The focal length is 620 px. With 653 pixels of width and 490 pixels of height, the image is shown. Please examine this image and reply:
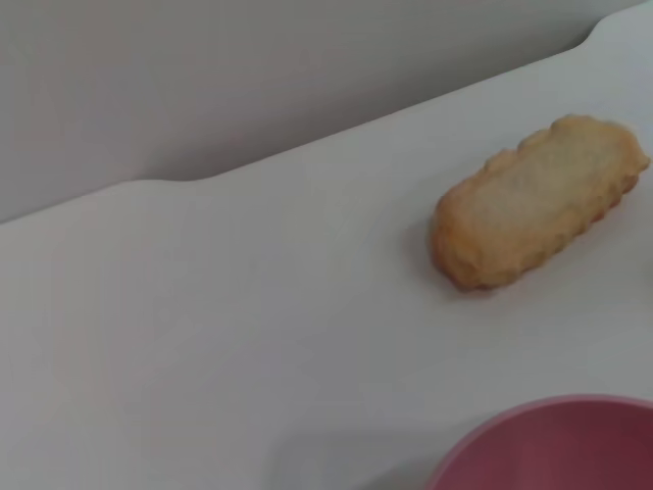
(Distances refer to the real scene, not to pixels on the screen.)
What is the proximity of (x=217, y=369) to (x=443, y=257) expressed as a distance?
0.452 ft

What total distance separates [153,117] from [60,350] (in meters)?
0.156

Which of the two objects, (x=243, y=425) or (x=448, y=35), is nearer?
(x=243, y=425)

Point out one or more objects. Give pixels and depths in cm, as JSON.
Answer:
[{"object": "long beige biscuit", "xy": [536, 199], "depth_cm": 34.0}]

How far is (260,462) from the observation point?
297mm

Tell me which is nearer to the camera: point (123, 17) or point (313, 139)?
point (123, 17)

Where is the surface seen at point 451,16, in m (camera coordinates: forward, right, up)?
(0.454, 0.095, 0.168)

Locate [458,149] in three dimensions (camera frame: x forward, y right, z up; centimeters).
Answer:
(42.5, 9.5, 6.7)

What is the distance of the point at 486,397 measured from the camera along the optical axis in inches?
12.16

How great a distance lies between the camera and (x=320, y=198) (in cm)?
40.7

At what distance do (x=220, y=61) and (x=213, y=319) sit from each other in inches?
6.45

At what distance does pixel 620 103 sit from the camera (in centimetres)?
44.0

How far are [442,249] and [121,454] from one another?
197mm

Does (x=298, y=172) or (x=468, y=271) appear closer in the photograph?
(x=468, y=271)

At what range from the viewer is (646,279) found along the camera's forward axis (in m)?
0.345

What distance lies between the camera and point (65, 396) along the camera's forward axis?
329mm

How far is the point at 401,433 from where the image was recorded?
301 mm

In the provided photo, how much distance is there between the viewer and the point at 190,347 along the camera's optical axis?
1.124 ft
